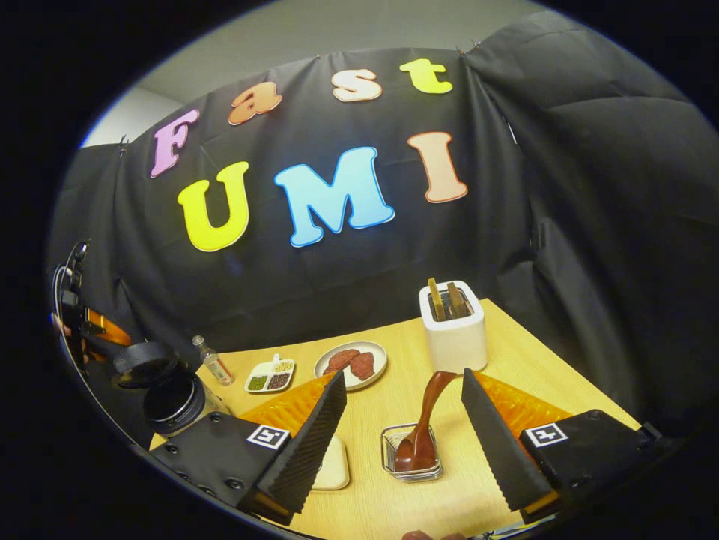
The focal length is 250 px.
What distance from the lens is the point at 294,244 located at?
78.0cm

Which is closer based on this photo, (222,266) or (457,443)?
(457,443)

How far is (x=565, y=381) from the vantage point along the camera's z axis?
0.924 feet

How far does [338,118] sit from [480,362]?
0.935 metres

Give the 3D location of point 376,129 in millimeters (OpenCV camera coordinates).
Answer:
(33, -557, 708)

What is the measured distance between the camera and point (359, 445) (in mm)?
334

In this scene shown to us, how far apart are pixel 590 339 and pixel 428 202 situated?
31.88 inches

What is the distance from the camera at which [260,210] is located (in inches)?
29.30

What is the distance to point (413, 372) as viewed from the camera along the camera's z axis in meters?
0.511

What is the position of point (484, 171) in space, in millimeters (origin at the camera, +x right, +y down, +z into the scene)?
(462, -439, 761)

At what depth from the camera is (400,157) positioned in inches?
28.96

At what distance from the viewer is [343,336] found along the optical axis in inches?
31.10

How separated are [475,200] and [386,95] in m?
0.588

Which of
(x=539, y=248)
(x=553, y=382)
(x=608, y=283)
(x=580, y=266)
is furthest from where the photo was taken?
(x=539, y=248)

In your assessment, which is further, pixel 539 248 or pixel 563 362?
pixel 539 248

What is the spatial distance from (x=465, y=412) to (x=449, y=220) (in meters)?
0.695

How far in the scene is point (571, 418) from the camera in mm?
46

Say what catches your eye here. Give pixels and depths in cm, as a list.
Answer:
- wooden spoon (422, 427): 24.0 cm
